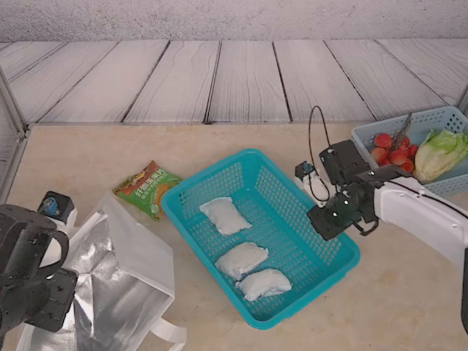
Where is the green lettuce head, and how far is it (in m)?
(441, 151), 1.086 m
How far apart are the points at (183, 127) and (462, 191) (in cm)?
70.0
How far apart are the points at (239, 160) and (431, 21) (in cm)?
53.8
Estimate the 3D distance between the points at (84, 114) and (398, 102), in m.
0.848
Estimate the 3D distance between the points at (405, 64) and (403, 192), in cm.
61.1
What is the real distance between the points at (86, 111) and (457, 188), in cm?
94.4
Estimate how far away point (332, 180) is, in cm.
78.6
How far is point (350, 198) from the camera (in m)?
0.704
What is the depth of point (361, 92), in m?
1.203
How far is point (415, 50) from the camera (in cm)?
110.6
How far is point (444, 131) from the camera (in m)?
1.151
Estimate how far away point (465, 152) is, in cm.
110.0
